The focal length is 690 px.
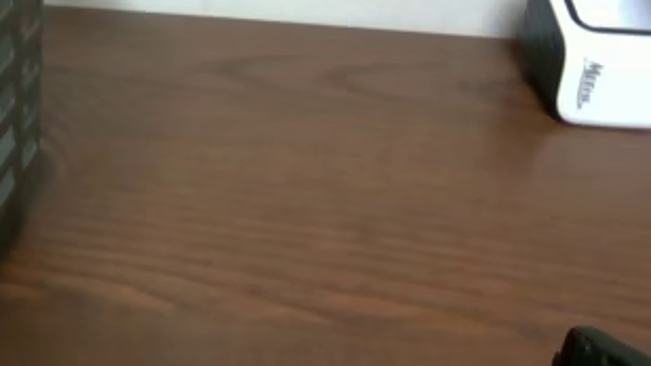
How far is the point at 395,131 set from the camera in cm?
48.2

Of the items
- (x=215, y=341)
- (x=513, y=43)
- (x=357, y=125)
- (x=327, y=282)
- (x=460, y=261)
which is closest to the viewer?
(x=215, y=341)

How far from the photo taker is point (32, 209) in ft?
1.206

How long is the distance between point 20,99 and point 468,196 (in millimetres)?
266

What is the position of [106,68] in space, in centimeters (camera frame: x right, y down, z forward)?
(-17.0, -8.9, 50.9)

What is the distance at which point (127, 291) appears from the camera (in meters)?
0.331

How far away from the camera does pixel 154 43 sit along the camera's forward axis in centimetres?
55.3

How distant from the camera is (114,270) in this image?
340 mm

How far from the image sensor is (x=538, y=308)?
0.362 m

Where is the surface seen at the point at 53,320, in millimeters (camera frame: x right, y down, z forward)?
(-127, 65, 310)

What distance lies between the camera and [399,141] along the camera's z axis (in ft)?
1.550

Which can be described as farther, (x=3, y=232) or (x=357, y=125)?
(x=357, y=125)

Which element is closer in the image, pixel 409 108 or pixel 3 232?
pixel 3 232

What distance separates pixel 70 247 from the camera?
13.74 inches

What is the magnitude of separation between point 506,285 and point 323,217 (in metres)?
0.101

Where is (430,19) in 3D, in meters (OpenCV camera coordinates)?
(0.091, -0.146, 0.620)

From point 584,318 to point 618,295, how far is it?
0.029 m

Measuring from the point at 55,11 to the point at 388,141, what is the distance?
33.5cm

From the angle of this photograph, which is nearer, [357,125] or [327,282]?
[327,282]

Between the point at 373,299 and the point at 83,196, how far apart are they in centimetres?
17.3

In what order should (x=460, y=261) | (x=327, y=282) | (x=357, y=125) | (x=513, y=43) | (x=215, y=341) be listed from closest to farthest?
1. (x=215, y=341)
2. (x=327, y=282)
3. (x=460, y=261)
4. (x=357, y=125)
5. (x=513, y=43)

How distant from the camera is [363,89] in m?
0.529

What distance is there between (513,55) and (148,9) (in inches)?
12.67
